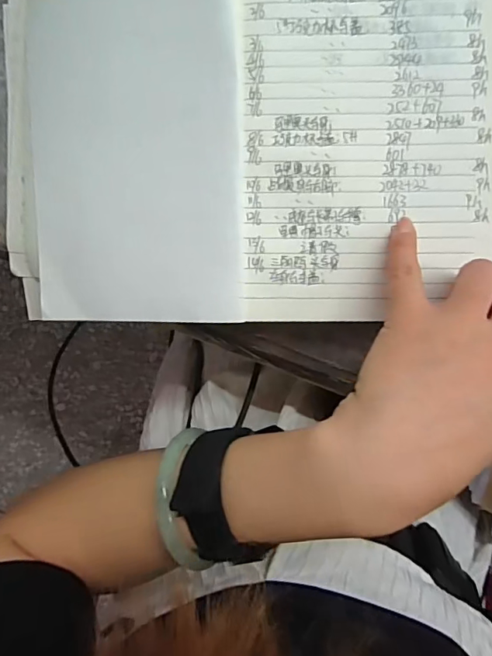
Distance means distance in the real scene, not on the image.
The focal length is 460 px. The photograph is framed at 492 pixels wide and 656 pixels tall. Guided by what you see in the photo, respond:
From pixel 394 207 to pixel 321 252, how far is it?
45 mm

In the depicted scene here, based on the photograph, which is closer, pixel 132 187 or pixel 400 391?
pixel 400 391

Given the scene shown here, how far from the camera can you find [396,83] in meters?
0.229

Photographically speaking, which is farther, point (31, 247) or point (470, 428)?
point (31, 247)

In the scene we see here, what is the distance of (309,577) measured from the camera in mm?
278

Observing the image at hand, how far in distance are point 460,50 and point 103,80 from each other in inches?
7.54

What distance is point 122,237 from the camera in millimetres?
260

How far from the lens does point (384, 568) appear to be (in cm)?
29.5

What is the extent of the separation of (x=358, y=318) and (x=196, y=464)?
0.362 ft

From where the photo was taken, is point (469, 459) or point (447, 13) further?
point (447, 13)

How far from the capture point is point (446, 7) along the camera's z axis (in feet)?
0.723

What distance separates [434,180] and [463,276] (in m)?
0.057

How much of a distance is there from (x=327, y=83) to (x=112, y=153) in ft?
0.407

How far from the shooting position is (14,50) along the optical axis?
0.258 metres

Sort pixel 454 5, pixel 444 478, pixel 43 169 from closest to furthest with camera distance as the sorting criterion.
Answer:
pixel 444 478
pixel 454 5
pixel 43 169

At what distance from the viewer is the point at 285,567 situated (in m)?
0.282

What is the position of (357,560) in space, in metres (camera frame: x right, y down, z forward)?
(0.065, 0.135, 0.292)

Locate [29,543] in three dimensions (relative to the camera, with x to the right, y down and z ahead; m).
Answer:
(-0.113, 0.109, 0.247)

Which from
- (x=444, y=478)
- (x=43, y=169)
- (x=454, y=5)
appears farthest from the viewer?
(x=43, y=169)

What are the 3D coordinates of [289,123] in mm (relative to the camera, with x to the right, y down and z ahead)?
(22, -108, 231)

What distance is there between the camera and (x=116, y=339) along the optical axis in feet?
3.642

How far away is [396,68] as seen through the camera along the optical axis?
227mm

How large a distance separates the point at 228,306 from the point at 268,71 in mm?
125
